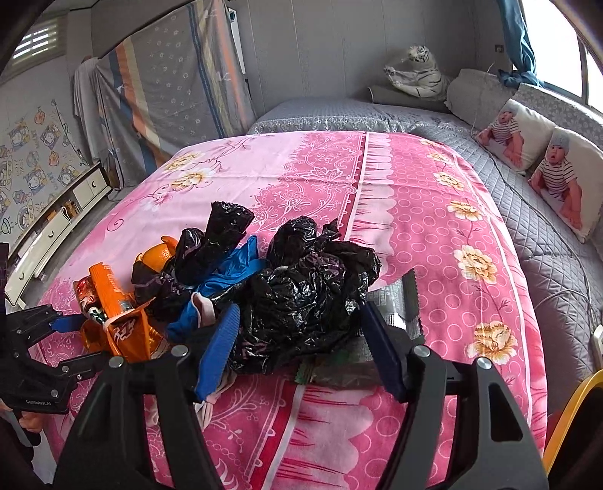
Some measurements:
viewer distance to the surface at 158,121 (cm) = 161.5
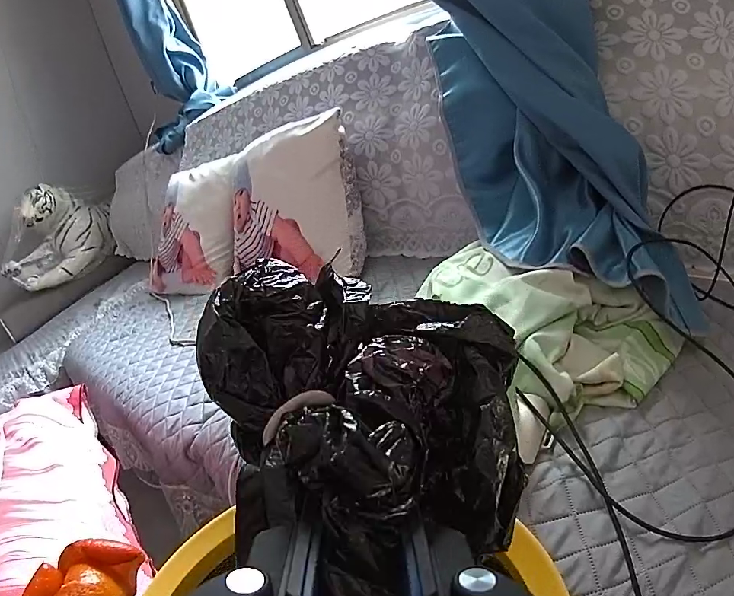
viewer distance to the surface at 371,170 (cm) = 99.5
